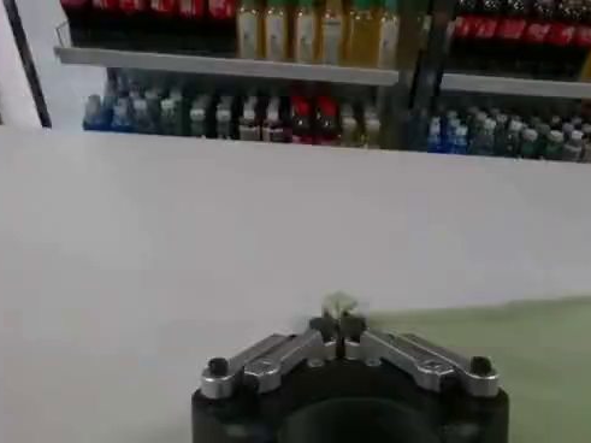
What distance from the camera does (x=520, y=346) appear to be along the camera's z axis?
0.734 feet

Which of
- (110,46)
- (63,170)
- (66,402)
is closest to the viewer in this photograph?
(66,402)

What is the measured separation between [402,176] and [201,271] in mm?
221

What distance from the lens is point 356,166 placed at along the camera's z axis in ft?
1.303

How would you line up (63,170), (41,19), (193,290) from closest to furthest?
(193,290) < (63,170) < (41,19)

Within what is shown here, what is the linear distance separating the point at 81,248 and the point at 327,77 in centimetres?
91.1

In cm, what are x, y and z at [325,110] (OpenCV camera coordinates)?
(8.9, -32.2, 115.3)

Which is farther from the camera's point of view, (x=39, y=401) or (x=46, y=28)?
(x=46, y=28)

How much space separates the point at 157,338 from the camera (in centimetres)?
22.0

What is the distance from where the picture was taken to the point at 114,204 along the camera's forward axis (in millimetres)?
323

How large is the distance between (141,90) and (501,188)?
1.159 m

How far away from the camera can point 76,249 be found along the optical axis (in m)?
0.277

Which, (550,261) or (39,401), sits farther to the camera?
(550,261)

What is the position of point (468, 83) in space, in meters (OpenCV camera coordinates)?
(0.472, -0.375, 1.061)

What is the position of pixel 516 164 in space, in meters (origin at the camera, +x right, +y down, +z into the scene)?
(0.243, -0.063, 0.424)

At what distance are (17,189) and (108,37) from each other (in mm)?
870

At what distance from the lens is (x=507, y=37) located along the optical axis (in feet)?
3.427

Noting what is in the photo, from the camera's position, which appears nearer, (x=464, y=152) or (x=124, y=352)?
(x=124, y=352)

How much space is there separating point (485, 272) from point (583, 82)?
3.732 ft

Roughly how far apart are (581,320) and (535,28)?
1.077 m

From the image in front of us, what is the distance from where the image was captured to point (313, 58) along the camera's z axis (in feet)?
3.495

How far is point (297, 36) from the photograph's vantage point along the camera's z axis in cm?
103.9

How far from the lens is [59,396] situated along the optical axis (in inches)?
7.50
